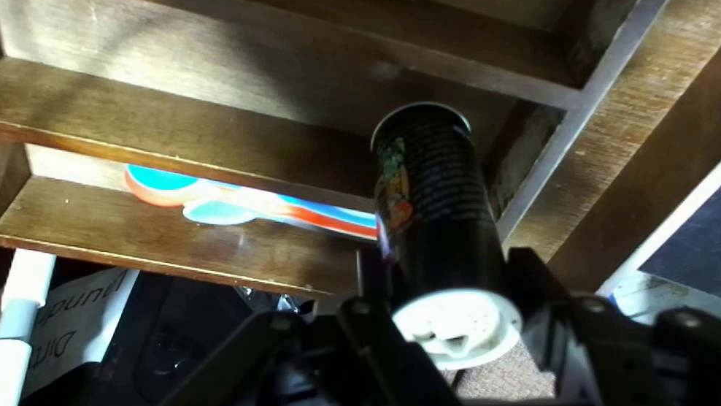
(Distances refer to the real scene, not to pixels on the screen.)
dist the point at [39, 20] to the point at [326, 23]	0.128 metres
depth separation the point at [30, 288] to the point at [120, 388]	0.237 metres
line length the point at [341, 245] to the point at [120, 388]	0.482 metres
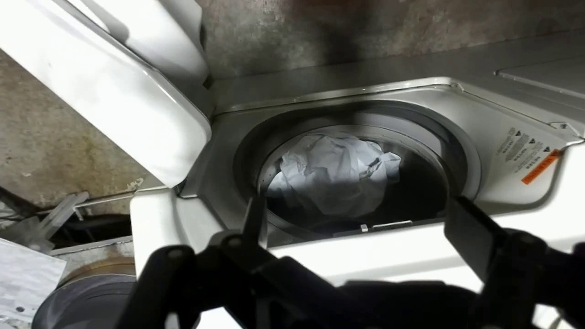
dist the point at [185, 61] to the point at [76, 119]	0.976 metres
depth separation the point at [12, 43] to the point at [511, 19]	0.869 metres
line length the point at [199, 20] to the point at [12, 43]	0.325 metres
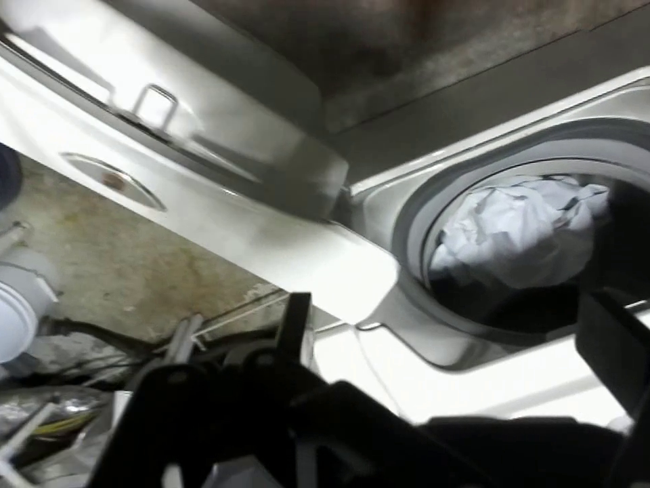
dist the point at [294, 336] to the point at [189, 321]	1.515 metres
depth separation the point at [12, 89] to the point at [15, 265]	1.028 metres
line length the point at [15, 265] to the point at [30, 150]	1.155 metres
